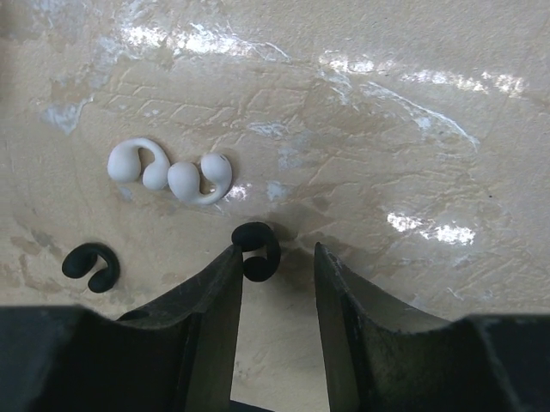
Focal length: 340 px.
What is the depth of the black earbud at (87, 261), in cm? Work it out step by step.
Physical size ~ 2.7 cm
Edges: (70, 252), (117, 279)
Size in pixels = sqrt((117 - 70)**2 + (279 - 252)**2) = 54 px
Distance = focal length * physical size / size in pixels = 340 * 2.7 / 54 = 17.0 cm
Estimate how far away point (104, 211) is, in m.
0.17
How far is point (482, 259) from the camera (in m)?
0.14
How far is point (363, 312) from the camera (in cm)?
7.4
